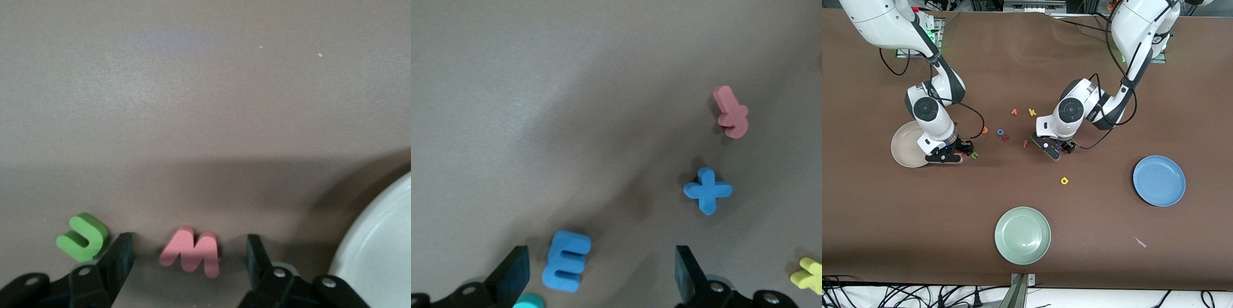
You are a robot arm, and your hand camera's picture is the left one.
1. Can you confirm the beige plate at [378, 257] lies to the right of the end effector?
Yes
2. Tell me the distance from the viewpoint to the beige plate at [378, 257]. I need it in centimetres. Number only.
14.1
